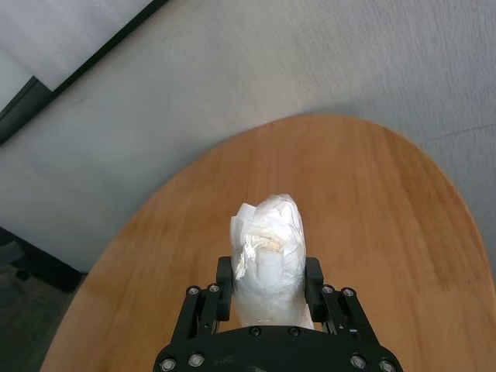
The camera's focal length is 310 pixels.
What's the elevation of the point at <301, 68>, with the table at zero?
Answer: 6.7 centimetres
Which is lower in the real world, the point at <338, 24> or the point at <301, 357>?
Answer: The point at <338, 24>
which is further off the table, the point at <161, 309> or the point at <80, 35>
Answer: The point at <80, 35>
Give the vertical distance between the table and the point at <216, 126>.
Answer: 3.0 centimetres
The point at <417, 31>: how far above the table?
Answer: 5.2 centimetres
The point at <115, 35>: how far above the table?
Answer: 25.0 centimetres
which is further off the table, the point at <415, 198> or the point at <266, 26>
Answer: The point at <266, 26>
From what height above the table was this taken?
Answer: 24.2 centimetres
